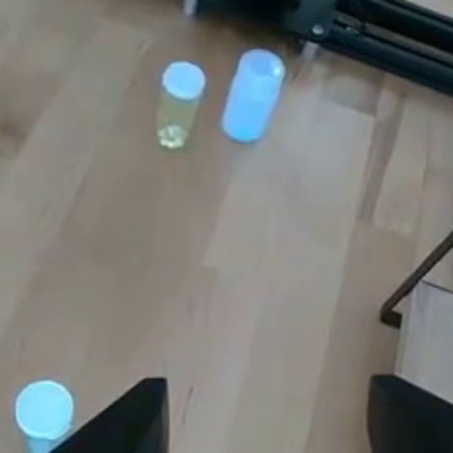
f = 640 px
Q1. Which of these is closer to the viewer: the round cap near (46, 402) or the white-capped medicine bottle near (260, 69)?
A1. round cap

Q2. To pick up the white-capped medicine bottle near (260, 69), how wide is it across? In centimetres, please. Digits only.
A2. 3.3

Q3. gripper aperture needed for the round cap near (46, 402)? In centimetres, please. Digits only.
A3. 2.6

